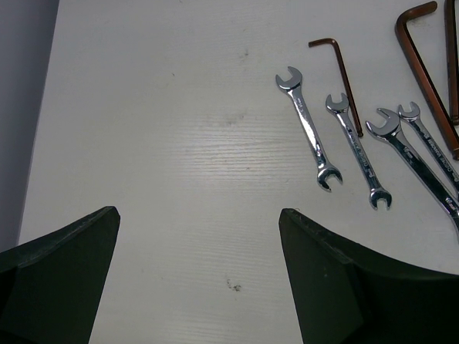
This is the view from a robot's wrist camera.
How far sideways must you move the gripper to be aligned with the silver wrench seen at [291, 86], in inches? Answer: 3.9 in right
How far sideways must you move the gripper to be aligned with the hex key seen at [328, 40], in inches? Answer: 5.6 in right
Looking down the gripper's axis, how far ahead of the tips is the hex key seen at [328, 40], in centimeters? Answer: 26.5 cm
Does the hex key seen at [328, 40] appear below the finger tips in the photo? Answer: no
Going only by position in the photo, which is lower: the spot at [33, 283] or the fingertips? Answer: the spot at [33, 283]
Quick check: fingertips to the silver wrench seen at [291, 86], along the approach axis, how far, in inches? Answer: 8.7 in
